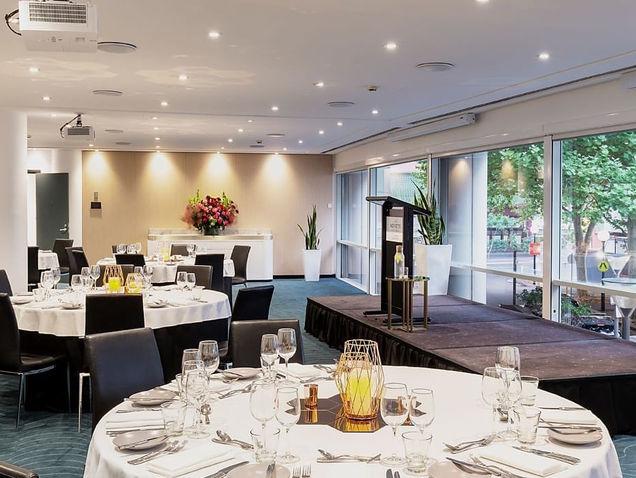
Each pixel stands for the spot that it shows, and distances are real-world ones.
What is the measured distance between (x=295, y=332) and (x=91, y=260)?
1268cm

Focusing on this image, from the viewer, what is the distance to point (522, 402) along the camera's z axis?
7.31ft

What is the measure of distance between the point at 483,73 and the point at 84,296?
13.8 feet

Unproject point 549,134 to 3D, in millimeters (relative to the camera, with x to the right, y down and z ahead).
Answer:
(2603, -1175, 7379)

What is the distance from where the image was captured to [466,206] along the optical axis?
9.46 metres

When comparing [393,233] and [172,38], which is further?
[393,233]

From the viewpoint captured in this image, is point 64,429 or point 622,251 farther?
point 622,251

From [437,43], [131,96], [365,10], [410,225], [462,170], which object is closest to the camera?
[365,10]

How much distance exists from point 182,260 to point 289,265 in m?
6.04

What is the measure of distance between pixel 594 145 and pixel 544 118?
28.9 inches

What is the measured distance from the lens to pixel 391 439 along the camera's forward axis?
2247 millimetres

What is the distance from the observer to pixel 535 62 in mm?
5874

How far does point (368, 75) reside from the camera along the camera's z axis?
258 inches

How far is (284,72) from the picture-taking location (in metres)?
6.42

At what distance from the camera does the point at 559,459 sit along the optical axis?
6.74 feet

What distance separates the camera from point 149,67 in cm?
624

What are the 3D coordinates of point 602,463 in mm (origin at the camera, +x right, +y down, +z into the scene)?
(903, 711, 2079)

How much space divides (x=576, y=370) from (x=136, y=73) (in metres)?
4.78

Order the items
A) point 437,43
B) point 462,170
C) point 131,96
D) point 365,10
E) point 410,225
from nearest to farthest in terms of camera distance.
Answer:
1. point 365,10
2. point 437,43
3. point 410,225
4. point 131,96
5. point 462,170

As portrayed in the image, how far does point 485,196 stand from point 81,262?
5907mm

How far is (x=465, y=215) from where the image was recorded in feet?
31.1

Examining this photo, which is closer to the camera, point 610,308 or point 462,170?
point 610,308

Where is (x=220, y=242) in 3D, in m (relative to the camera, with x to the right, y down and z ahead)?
(-2.14, 0.07, 14.58)
